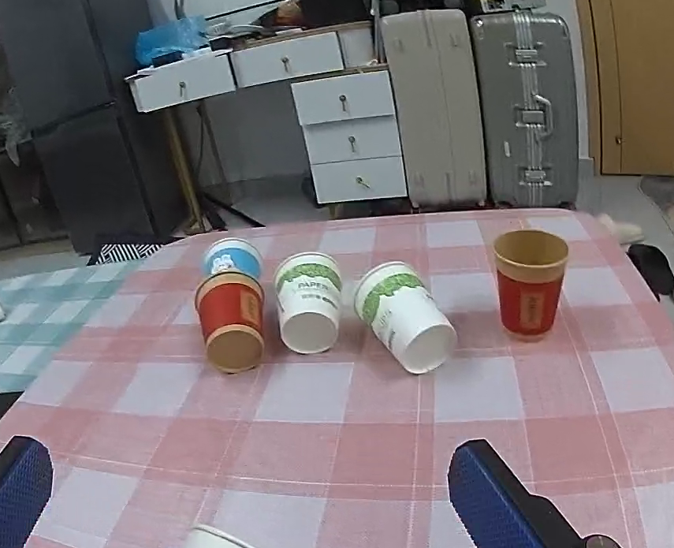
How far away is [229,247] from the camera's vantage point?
0.547 metres

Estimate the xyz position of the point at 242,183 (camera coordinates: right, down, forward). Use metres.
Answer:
(-0.462, -0.456, 2.364)

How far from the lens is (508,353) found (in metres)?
0.417

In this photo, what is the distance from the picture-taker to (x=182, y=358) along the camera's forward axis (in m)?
0.481

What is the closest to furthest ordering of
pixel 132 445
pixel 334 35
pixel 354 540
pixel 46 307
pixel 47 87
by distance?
pixel 354 540, pixel 132 445, pixel 46 307, pixel 334 35, pixel 47 87

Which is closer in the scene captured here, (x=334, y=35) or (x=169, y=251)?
(x=169, y=251)

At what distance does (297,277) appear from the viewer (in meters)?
0.468

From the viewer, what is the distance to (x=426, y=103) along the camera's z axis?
1591mm

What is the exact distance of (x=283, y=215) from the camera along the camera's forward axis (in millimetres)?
2099

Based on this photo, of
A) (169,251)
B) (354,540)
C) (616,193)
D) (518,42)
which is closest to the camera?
(354,540)

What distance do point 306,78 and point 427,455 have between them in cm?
155.0

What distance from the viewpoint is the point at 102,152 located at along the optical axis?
1.834 meters

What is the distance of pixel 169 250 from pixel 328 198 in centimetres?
115.0

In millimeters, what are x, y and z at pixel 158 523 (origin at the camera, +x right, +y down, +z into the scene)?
(-123, 179, 298)

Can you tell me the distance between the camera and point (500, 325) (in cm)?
45.4

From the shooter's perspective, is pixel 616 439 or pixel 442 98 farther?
pixel 442 98

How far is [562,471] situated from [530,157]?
4.890ft

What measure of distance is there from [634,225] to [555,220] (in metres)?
1.241

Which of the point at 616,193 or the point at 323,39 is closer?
the point at 323,39

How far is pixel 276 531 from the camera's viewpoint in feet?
0.945

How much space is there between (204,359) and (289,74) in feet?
4.580

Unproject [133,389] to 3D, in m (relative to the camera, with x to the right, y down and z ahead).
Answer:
(-0.201, 0.115, 0.443)

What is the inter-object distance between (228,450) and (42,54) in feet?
6.620
